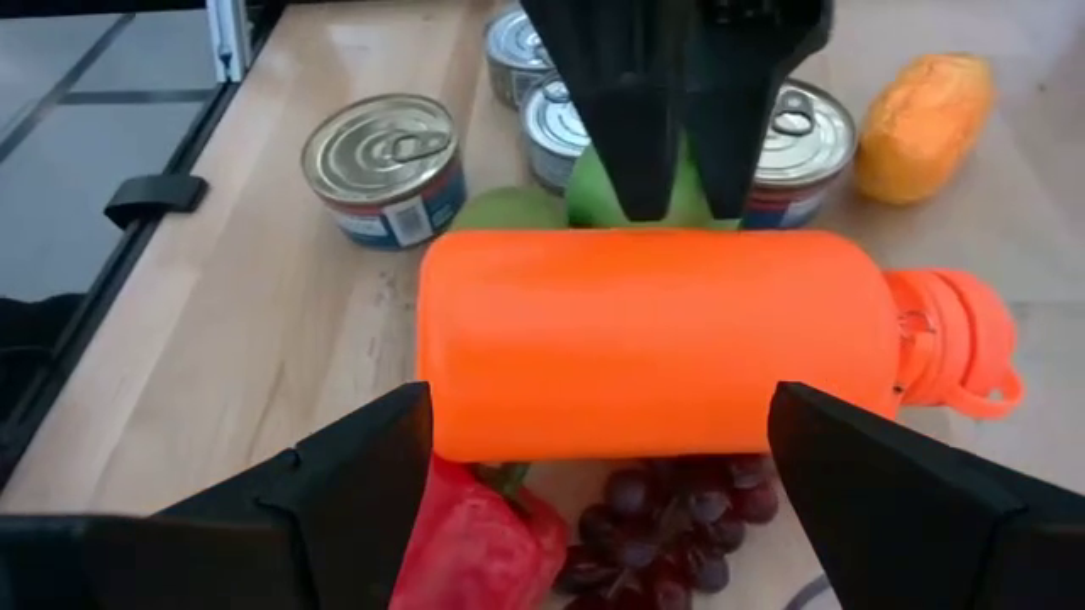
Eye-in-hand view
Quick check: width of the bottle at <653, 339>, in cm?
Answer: 6.7cm
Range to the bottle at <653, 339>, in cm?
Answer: 14.9cm
